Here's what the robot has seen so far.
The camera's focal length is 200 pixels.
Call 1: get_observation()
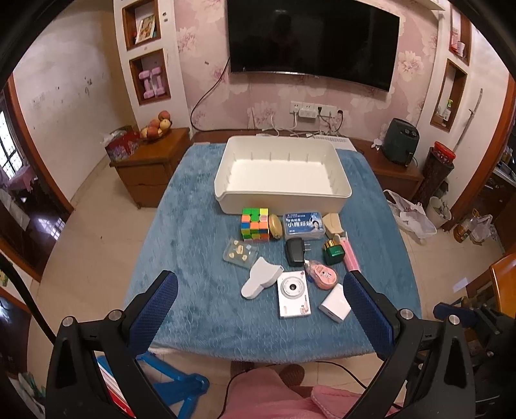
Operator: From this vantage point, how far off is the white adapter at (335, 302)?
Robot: 29.9 centimetres
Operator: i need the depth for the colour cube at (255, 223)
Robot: 38.4 centimetres
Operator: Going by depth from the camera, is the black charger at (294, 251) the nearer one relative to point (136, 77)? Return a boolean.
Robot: true
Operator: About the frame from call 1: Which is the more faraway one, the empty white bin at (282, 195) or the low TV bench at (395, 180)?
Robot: the low TV bench
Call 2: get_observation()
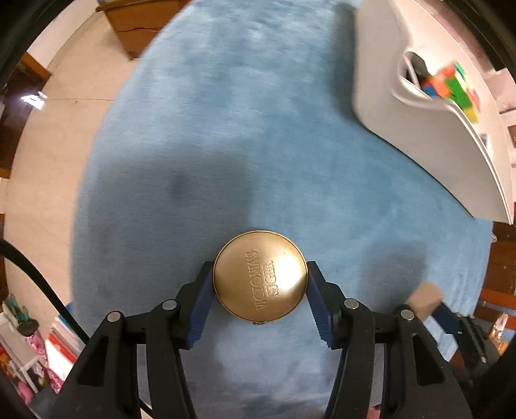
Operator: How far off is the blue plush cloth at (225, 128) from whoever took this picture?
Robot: 12.8 centimetres
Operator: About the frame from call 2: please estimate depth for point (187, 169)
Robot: 12.5 centimetres
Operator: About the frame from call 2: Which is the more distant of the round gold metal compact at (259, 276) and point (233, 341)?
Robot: point (233, 341)
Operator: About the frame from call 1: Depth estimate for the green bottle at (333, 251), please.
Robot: 35.7 centimetres
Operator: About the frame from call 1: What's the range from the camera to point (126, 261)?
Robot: 109.7 centimetres
